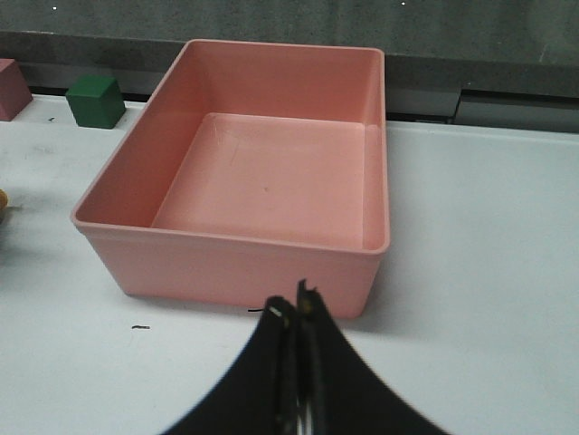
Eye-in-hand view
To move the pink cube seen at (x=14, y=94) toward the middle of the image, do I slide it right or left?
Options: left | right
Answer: right
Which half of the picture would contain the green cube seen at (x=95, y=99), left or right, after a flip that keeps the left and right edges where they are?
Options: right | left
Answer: left
